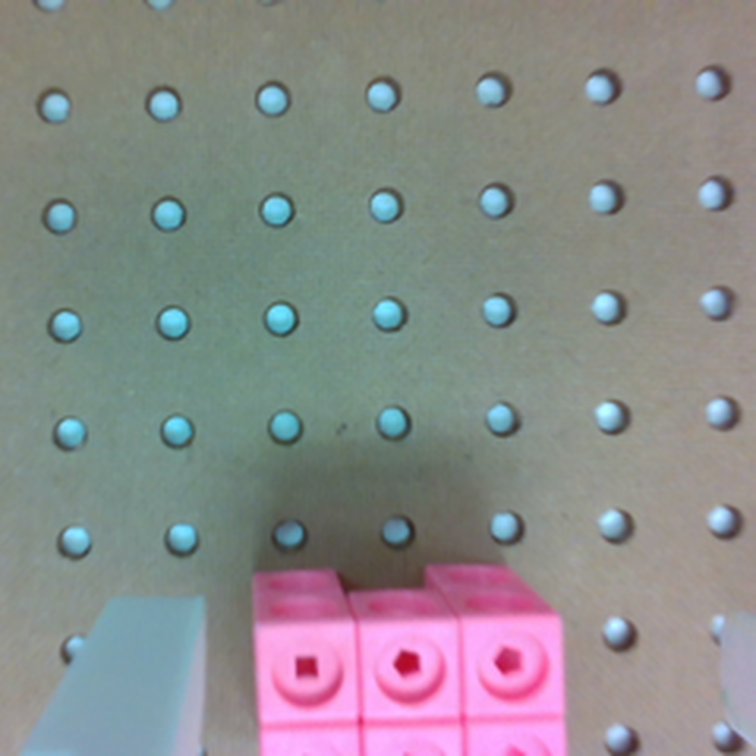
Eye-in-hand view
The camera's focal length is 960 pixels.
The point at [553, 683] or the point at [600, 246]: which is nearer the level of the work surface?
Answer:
the point at [600, 246]
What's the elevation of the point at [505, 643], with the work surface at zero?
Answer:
4.1 cm
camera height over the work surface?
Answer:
22.4 cm
